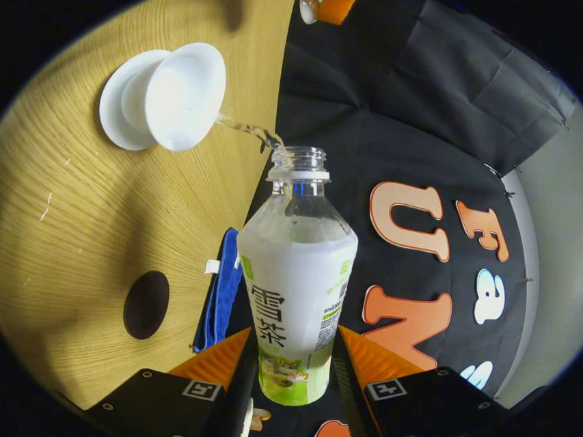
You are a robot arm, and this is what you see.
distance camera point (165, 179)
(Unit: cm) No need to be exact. 18
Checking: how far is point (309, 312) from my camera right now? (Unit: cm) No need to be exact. 9
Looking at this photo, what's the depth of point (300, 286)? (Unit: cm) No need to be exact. 8
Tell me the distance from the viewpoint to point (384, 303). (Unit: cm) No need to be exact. 46
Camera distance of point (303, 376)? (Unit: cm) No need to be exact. 10
